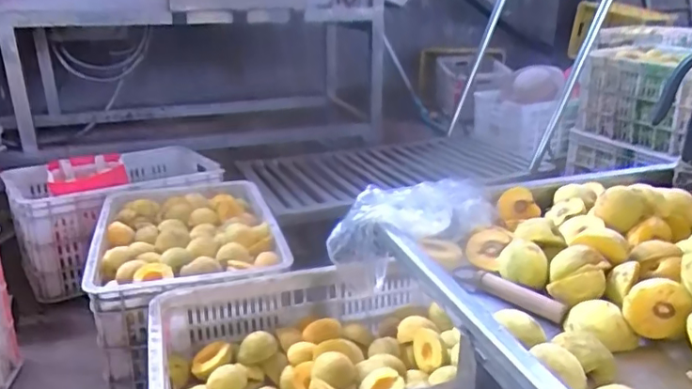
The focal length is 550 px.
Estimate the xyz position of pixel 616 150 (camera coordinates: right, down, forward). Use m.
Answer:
(0.896, -0.145, 1.825)

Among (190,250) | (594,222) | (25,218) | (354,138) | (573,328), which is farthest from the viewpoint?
(354,138)

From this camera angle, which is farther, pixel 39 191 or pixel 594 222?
pixel 39 191

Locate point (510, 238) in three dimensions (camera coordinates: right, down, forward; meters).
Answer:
(0.208, 0.055, 0.698)

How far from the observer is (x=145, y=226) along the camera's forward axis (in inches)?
52.57

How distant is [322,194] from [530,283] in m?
1.56

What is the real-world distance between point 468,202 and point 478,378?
0.814ft

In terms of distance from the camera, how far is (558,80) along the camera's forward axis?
2.50 meters

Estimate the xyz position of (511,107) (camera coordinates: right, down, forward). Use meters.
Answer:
(0.782, -0.412, 2.610)

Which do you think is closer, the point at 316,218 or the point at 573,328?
the point at 573,328

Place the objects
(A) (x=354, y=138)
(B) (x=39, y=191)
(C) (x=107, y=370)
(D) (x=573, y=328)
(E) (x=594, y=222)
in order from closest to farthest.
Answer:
(D) (x=573, y=328), (E) (x=594, y=222), (C) (x=107, y=370), (B) (x=39, y=191), (A) (x=354, y=138)

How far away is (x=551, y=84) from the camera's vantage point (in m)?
2.44

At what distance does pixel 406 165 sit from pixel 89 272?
1572 mm

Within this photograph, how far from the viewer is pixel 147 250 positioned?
1.16 metres

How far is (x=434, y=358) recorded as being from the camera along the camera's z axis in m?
0.85

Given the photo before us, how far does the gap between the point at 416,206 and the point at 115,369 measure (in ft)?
2.14

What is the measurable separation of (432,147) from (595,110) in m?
0.73

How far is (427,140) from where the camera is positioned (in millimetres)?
2364

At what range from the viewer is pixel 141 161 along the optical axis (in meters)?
2.12

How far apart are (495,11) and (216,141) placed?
1.54 m

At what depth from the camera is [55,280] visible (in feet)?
4.93

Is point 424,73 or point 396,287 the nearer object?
point 396,287

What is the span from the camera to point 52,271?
1.48 meters
